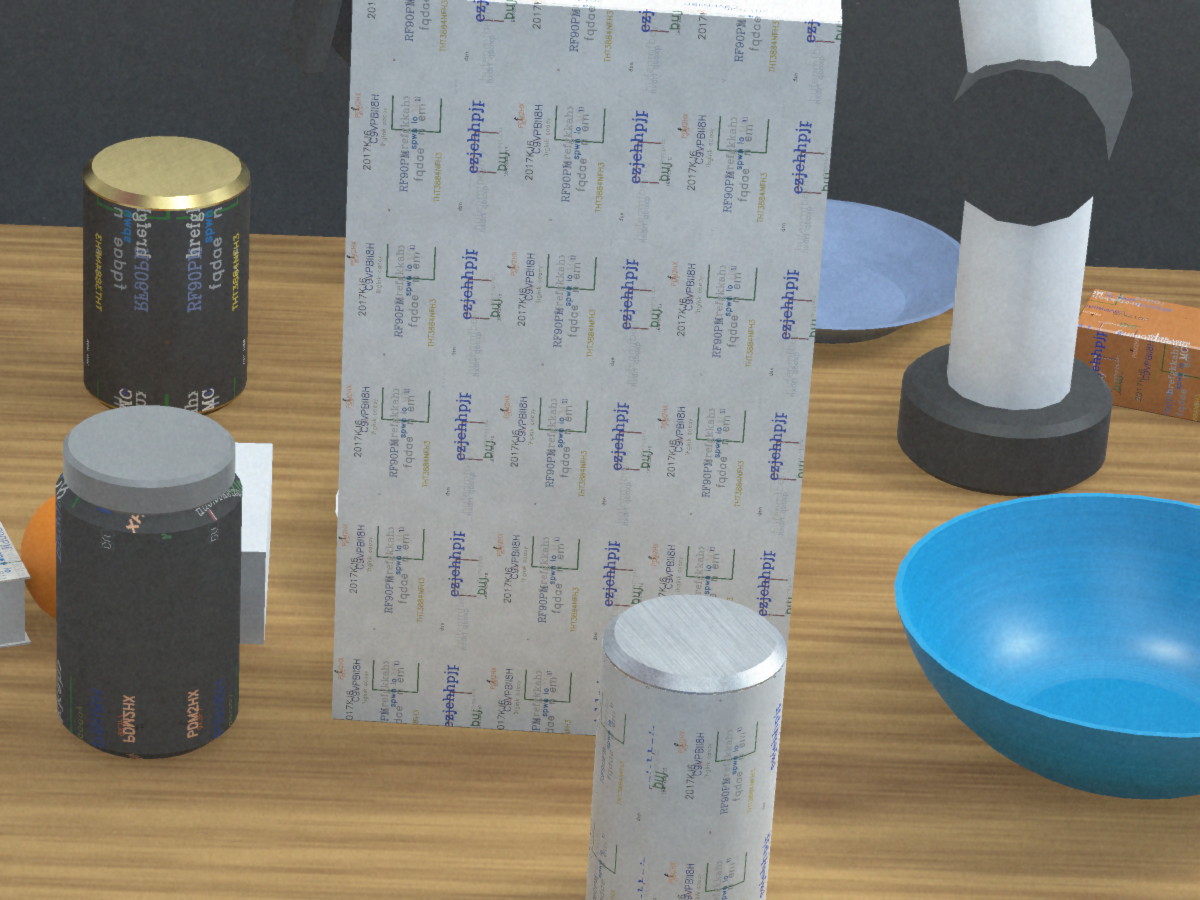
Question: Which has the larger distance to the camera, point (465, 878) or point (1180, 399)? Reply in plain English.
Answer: Depth comparison of point (465, 878) and point (1180, 399): the farther is point (1180, 399).

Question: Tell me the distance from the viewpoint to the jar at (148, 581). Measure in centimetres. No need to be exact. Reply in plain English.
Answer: The jar at (148, 581) is at a depth of 159 centimetres.

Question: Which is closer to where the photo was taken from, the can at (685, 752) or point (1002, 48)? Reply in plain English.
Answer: Depth-wise, of the can at (685, 752) and point (1002, 48), the nearer is the can at (685, 752).

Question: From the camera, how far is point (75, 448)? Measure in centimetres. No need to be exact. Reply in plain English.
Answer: The camera's distance to point (75, 448) comes out to 159 centimetres.

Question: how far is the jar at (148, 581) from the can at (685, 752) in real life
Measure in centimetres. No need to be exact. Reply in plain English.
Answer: distance from the can at (685, 752) to the jar at (148, 581) is roughly 23 centimetres

